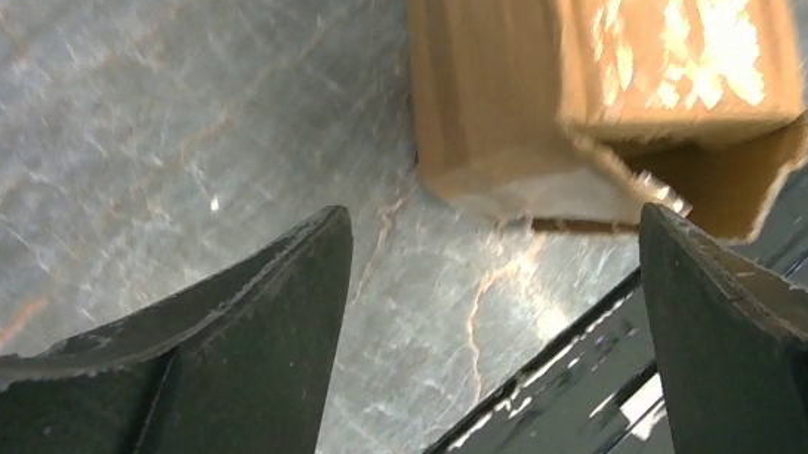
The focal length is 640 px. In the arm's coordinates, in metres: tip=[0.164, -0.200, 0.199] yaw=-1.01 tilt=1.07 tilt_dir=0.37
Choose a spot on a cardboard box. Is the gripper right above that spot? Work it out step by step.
Cardboard box: at (603, 31)
Where the gripper would land: (377, 235)
Gap right in the image ≈ 0.029 m
Gap up in the image ≈ 0.049 m
Image right, in the arm's axes = (cos(yaw), sin(yaw)) = (cos(-1.01), sin(-1.01)) = (0.532, -0.847)
Image up, in the arm's axes = (-sin(yaw), cos(yaw)) = (0.847, 0.532)
Move = gap right × image right + gap up × image up = 0.029 × (0.532, -0.847) + 0.049 × (0.847, 0.532) = (0.057, 0.002) m
Goal = tip + move = (0.164, -0.200) + (0.057, 0.002) = (0.221, -0.198) m
Distance to move = √(0.057² + 0.002²) = 0.057 m
Lined up (within 0.02 m)? 0.057 ≥ 0.02, so no
